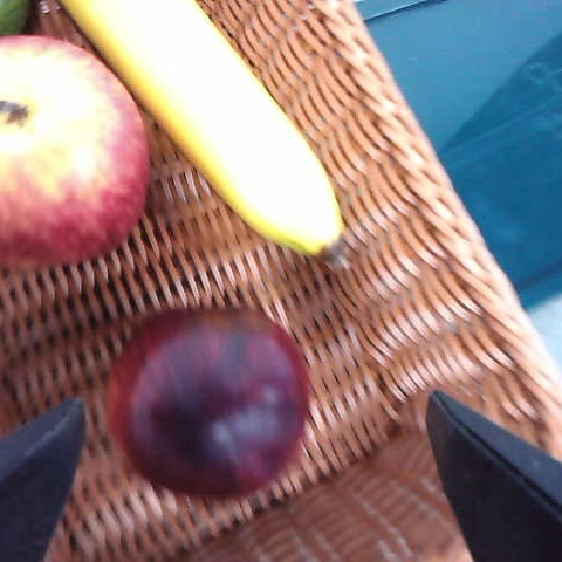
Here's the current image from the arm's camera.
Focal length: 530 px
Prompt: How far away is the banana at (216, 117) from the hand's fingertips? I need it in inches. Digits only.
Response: 4.3

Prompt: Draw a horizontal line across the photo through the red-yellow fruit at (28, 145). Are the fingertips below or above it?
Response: below

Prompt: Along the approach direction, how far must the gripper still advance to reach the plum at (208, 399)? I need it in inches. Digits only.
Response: 0.7

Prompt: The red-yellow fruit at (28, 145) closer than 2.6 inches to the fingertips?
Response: no

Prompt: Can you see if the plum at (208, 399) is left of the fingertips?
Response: yes

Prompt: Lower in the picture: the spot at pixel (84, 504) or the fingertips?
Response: the spot at pixel (84, 504)

